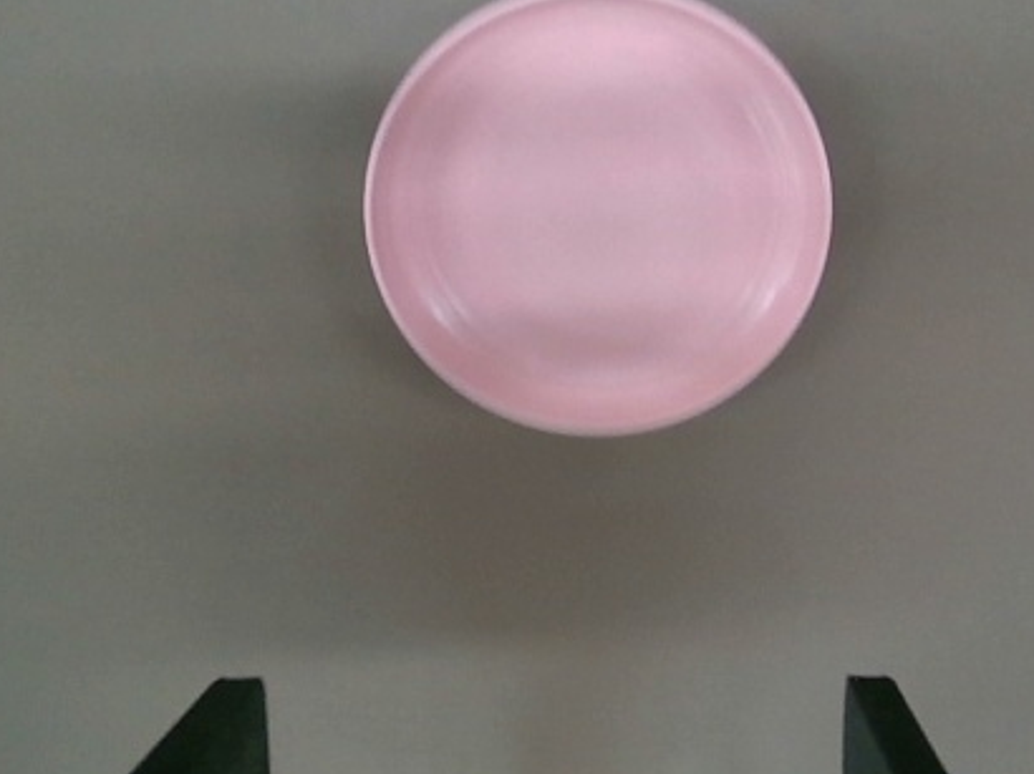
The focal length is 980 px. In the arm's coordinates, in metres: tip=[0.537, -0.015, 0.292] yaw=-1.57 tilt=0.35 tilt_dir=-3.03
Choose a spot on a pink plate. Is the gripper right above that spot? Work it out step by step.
Pink plate: at (598, 180)
Where the gripper would land: (567, 189)
Gap right in the picture ≈ 0.014 m
Gap up in the picture ≈ 0.004 m
Picture right, in the arm's axes = (cos(yaw), sin(yaw)) = (cos(-1.57), sin(-1.57)) = (0.001, -1.000)
Picture up, in the arm's axes = (-sin(yaw), cos(yaw)) = (1.000, 0.001)
Move = gap right · picture right + gap up · picture up = 0.014 · (0.001, -1.000) + 0.004 · (1.000, 0.001) = (0.004, -0.014) m
Target = tip + move = (0.537, -0.015) + (0.004, -0.014) = (0.541, -0.029) m
Distance to move = √(0.004² + (-0.014)²) = 0.015 m
Lined up (within 0.02 m)? 0.015 < 0.02, so yes
